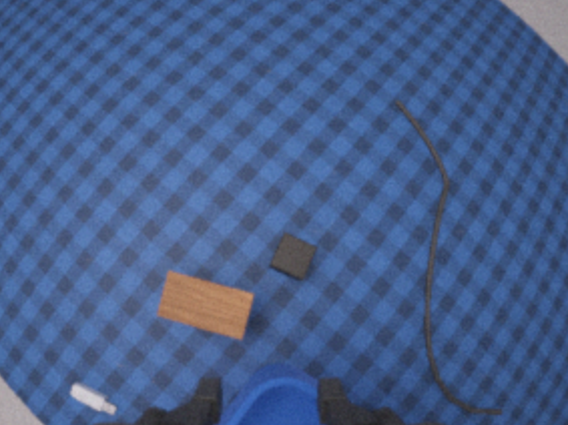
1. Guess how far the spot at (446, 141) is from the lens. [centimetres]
It's about 34.9 centimetres away.
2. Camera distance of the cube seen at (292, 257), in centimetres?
The camera is 28.2 centimetres from the cube seen at (292, 257).
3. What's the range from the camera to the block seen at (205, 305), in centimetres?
Approximately 25.6 centimetres.
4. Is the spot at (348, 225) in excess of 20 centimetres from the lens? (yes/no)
yes
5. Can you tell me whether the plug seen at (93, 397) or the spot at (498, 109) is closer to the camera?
The plug seen at (93, 397), by the look of it.
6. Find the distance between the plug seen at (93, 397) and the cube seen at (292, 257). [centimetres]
Somewhere around 21.1 centimetres.
